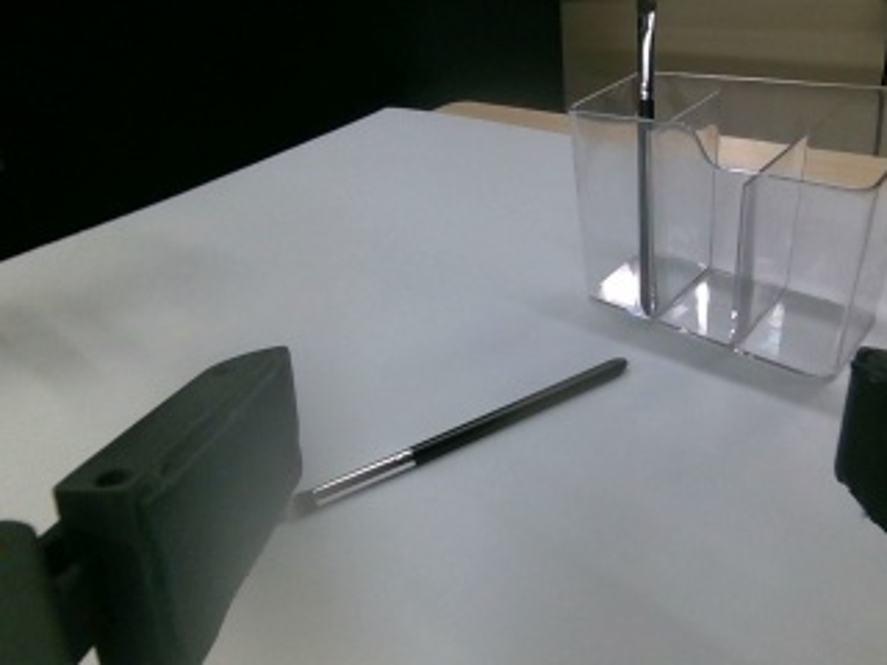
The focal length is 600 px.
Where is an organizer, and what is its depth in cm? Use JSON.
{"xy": [741, 192], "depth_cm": 22.5}
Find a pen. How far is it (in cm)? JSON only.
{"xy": [530, 405], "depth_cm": 25.6}
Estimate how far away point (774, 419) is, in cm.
23.5
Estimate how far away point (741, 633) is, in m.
0.172
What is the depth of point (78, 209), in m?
0.767
